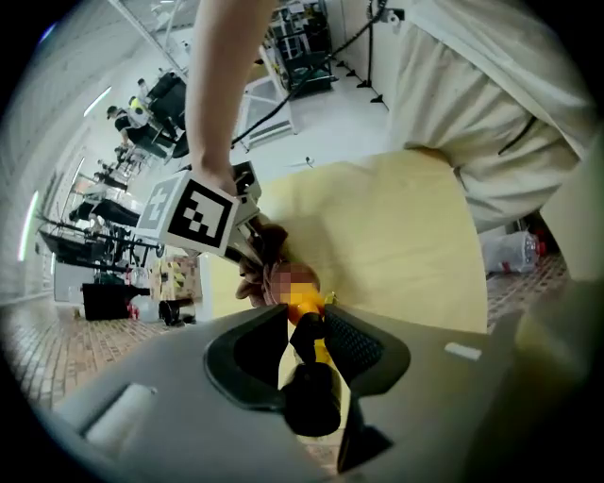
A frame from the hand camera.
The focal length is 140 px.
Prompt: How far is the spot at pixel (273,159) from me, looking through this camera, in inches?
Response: 51 in

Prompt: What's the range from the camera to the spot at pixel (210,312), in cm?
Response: 114 cm

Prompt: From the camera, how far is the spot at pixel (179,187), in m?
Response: 0.09 m

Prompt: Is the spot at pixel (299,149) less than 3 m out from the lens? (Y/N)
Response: Y

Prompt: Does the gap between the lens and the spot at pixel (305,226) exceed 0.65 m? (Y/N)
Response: N

